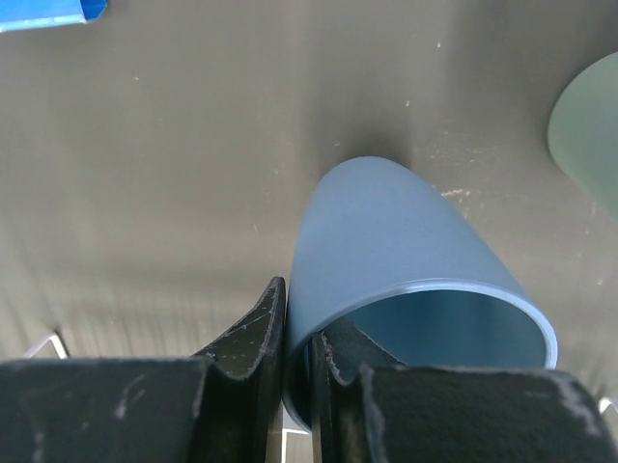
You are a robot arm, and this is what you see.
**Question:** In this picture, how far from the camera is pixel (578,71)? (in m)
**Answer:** 0.166 m.

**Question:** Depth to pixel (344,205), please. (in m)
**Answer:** 0.134 m.

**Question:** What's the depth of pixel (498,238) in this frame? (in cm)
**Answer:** 20.8 cm.

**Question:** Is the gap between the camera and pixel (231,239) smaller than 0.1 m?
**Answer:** No.

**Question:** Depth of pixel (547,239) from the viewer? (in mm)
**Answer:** 205 mm.

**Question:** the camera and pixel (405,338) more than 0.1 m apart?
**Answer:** Yes.

